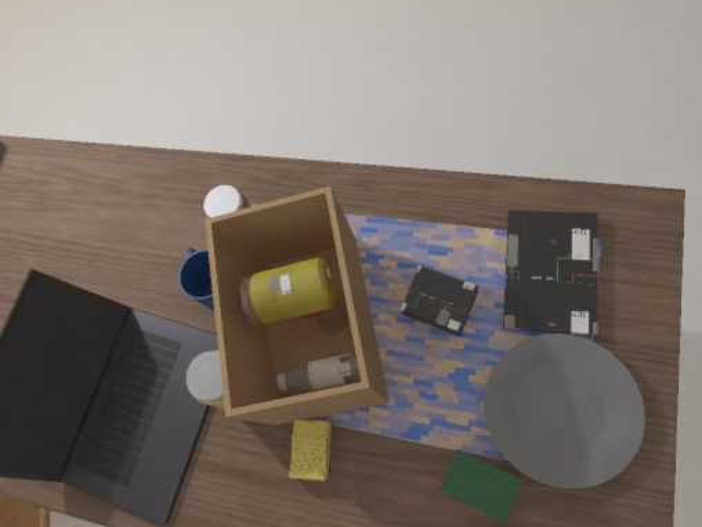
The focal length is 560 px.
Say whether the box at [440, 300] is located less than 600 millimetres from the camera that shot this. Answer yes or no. no
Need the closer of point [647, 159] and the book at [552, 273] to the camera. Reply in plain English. The book at [552, 273], it seems.
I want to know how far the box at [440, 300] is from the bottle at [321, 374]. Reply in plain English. Looks like 230 millimetres.
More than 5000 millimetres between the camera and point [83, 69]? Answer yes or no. no
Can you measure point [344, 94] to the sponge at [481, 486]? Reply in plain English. approx 1403 millimetres
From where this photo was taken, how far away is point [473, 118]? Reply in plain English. I'd estimate 1770 millimetres.
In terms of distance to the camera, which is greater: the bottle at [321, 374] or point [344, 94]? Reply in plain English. The more distant is point [344, 94].
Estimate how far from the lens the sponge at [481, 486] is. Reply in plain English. About 832 millimetres from the camera.
